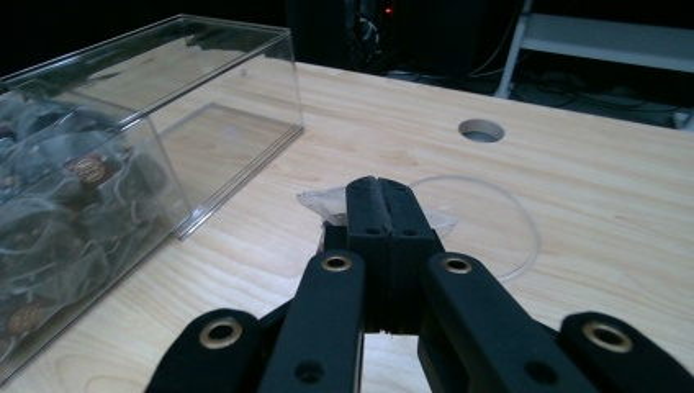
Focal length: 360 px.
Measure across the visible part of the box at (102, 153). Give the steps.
Actual span ≈ 18.1 cm
Opposite edges: (34, 67), (168, 237)
Span in pixels = √((168 − 34)² + (237 − 67)²) = 216 px
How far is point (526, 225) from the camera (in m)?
0.29
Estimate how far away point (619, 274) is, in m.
0.26
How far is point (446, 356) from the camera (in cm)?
7.1
